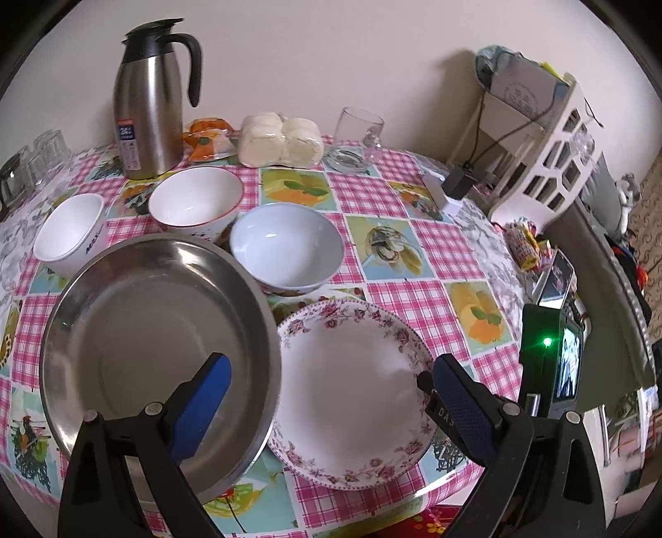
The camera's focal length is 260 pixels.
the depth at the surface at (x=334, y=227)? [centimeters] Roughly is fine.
27 cm
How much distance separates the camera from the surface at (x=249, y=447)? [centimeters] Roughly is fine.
13 cm
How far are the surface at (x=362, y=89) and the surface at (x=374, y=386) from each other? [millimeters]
604 mm
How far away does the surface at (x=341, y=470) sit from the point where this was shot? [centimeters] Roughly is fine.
17 cm
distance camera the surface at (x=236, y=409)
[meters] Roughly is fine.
0.16 m
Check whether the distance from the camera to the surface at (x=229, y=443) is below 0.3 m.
yes
